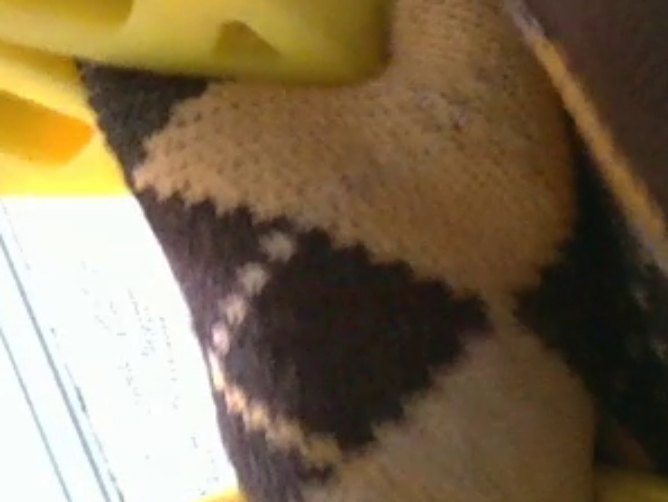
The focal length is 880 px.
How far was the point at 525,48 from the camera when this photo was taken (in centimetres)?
7.7

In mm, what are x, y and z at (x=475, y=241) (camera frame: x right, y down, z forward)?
(12, -1, 73)

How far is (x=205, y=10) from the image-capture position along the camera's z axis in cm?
7.4

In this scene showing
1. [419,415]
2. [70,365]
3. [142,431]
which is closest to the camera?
[419,415]

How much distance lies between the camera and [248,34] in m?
0.077

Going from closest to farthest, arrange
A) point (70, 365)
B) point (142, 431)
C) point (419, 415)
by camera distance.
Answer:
point (419, 415) < point (142, 431) < point (70, 365)

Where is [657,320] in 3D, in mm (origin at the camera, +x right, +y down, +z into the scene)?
(30, 6, 79)

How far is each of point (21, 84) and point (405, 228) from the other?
0.128 feet

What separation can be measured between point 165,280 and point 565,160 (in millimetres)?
117

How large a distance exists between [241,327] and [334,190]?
13mm

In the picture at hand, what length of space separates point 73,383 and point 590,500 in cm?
18.2

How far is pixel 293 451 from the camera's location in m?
0.071

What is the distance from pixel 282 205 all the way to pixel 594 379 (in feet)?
0.109

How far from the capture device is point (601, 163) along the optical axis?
76 millimetres

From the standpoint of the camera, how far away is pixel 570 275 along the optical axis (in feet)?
0.252

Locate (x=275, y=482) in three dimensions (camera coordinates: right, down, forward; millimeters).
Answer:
(-4, 18, 73)

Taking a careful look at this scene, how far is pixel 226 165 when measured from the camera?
75 mm

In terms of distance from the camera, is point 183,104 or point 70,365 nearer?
point 183,104

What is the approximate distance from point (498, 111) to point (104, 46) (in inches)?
1.38

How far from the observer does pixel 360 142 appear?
0.243 feet

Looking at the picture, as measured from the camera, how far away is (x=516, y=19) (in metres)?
0.077

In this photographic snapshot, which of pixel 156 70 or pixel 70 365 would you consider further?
pixel 70 365
